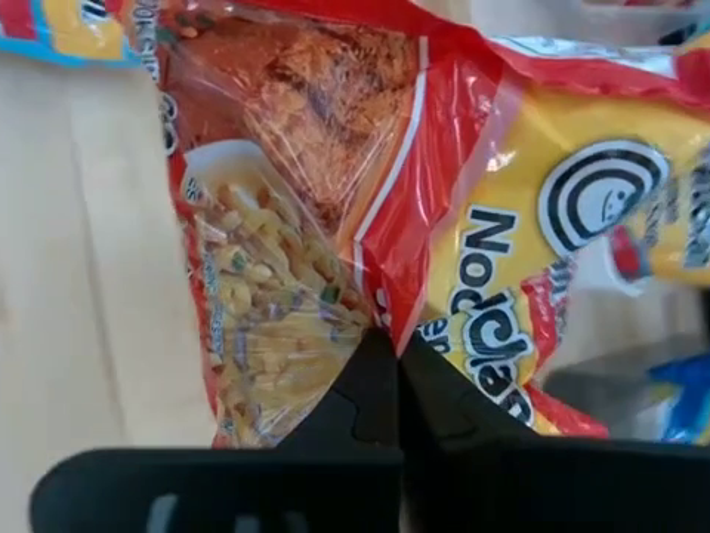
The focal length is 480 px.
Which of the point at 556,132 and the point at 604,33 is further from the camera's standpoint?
the point at 604,33

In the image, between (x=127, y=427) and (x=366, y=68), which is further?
(x=127, y=427)

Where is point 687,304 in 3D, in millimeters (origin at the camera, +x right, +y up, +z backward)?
(274, -31, -407)

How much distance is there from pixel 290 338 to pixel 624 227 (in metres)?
0.255

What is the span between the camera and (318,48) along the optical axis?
100 mm

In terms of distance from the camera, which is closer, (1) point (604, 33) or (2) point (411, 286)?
(2) point (411, 286)

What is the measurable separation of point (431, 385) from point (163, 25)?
0.091 meters

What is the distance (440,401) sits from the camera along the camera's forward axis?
72mm

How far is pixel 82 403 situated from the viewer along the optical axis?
239 millimetres

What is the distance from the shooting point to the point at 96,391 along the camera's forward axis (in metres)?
0.242

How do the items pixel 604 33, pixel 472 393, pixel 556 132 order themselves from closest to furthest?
pixel 472 393 < pixel 556 132 < pixel 604 33

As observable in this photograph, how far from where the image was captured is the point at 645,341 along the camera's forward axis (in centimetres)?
38.9

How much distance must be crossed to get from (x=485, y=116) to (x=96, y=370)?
23.3 cm

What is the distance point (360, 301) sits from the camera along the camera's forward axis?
100 millimetres

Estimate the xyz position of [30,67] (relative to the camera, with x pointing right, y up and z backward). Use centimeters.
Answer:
(-16.8, 10.3, -24.0)

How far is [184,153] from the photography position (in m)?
0.103

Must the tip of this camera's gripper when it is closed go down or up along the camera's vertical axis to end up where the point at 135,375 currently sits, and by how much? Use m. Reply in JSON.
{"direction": "down", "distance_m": 0.038}

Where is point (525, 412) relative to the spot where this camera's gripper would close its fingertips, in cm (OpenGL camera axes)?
(3.6, -1.6, -0.9)

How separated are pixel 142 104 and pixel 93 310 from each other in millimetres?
115

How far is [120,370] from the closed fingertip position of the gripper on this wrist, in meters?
0.192

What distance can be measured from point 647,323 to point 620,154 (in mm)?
351

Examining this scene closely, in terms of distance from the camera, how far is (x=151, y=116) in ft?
0.856

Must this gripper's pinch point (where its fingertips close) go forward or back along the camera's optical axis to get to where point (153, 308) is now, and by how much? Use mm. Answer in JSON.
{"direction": "forward", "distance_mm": 145}

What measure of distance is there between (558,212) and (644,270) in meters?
0.238

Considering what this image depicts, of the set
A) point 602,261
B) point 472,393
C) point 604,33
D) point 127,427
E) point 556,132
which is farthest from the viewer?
point 604,33

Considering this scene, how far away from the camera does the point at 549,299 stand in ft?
0.382

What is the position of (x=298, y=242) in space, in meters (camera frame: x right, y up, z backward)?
(-0.012, 0.005, -0.101)
